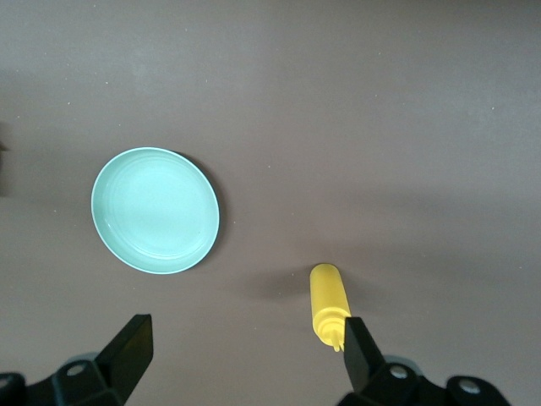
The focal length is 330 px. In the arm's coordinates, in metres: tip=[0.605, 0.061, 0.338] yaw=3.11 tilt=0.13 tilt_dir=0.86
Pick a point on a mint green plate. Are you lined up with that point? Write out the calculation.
Mint green plate: at (155, 203)
Spot straight below the gripper: (281, 195)
Gap right in the picture: about -0.197 m
Gap up in the picture: about -0.014 m
Picture right, in the arm's axes = (cos(yaw), sin(yaw)) = (cos(3.11), sin(3.11)) = (-1.000, 0.032)
Picture up, in the arm's axes = (-sin(yaw), cos(yaw)) = (-0.032, -1.000)
Move = gap right * picture right + gap up * picture up = -0.197 * (-1.000, 0.032) + (-0.014) * (-0.032, -1.000) = (0.197, 0.008) m
Target = tip + move = (0.605, 0.061) + (0.197, 0.008) = (0.802, 0.069) m
Length of the move = sqrt(0.197^2 + 0.008^2) = 0.197 m
Lined up (within 0.02 m)? 0.197 >= 0.02, so no
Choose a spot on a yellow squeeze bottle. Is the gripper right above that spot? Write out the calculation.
Yellow squeeze bottle: at (327, 293)
Spot straight below the gripper: (281, 195)
Gap right in the picture: about 0.060 m
Gap up in the picture: about -0.099 m
Picture right, in the arm's axes = (cos(yaw), sin(yaw)) = (cos(3.11), sin(3.11)) = (-1.000, 0.032)
Picture up, in the arm's axes = (-sin(yaw), cos(yaw)) = (-0.032, -1.000)
Move = gap right * picture right + gap up * picture up = 0.060 * (-1.000, 0.032) + (-0.099) * (-0.032, -1.000) = (-0.057, 0.101) m
Target = tip + move = (0.605, 0.061) + (-0.057, 0.101) = (0.548, 0.162) m
Length of the move = sqrt((-0.057)^2 + 0.101^2) = 0.116 m
Lined up (within 0.02 m)? 0.116 >= 0.02, so no
